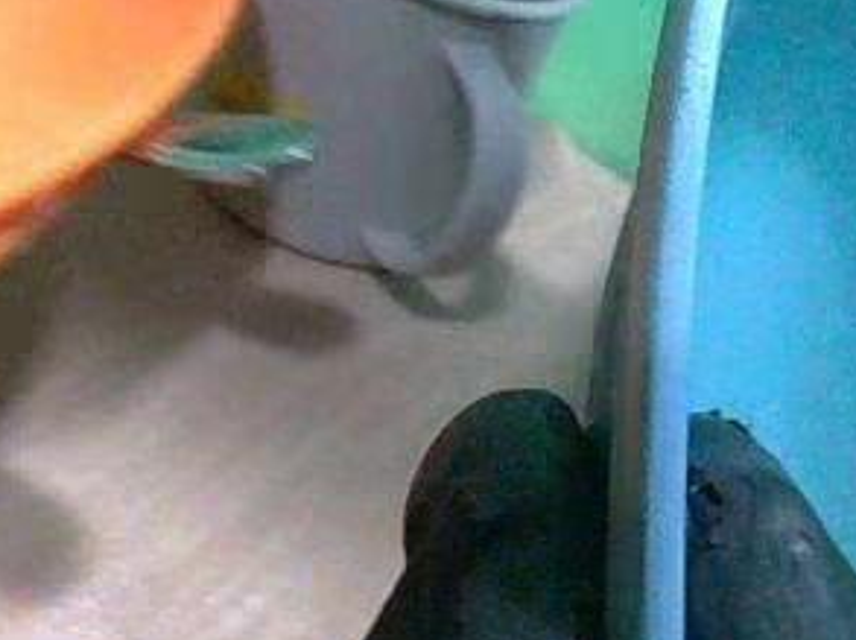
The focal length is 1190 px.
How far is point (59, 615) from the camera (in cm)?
20.3
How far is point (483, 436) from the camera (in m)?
0.08
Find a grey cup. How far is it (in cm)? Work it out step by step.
Pixel: (398, 48)
Endpoints: (254, 42), (543, 57)
Apparent span = sqrt((543 - 254)^2 + (57 - 42)^2) = 289 px
Physical span ≈ 6.4 cm
Depth = focal length * physical span / apparent span = 1190 * 6.4 / 289 = 26.4 cm
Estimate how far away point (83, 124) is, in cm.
20.2
